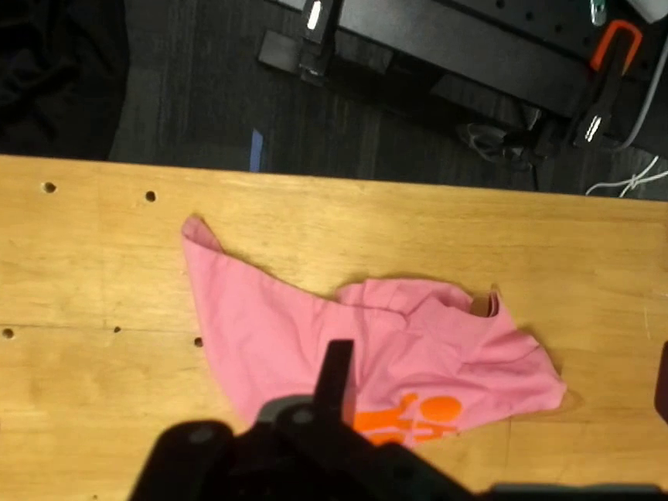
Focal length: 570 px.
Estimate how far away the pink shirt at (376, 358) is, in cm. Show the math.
Real size ≈ 33.0 cm
Edges: (197, 313), (559, 404)
Size in the image = sqrt((559 - 197)^2 + (404 - 313)^2) = 373 px
Depth = focal length * real size / size in the image = 570 * 33.0 / 373 = 50.4 cm
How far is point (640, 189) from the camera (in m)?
1.517
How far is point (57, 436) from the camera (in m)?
0.511
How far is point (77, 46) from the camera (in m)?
1.349
